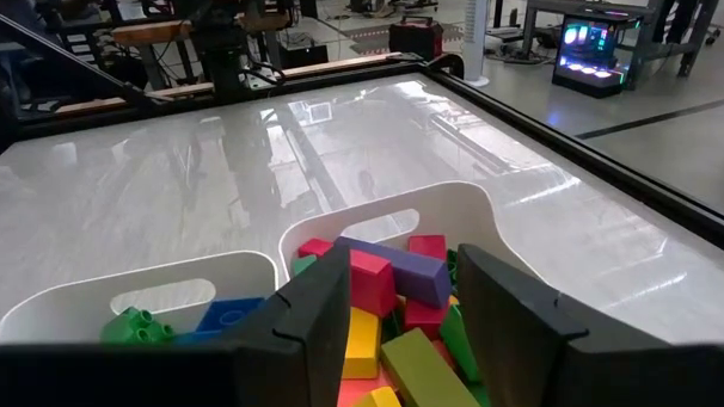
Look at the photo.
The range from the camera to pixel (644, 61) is 330.3 centimeters.
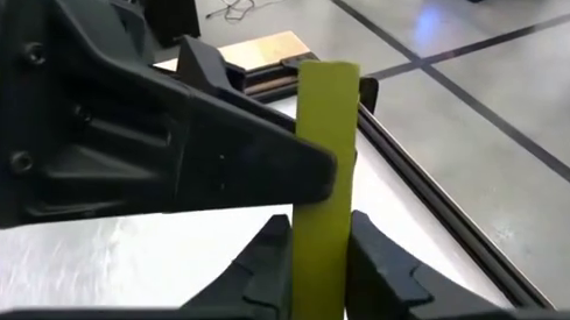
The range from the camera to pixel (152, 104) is 8.5 centimeters.
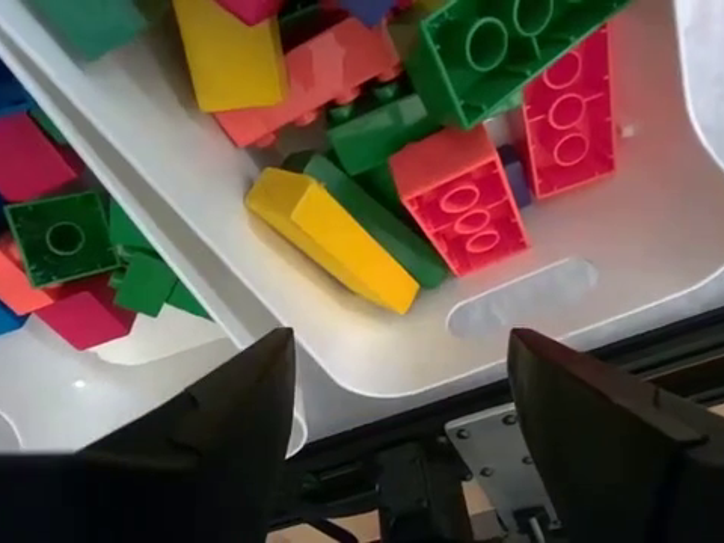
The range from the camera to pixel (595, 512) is 7.5 centimeters.
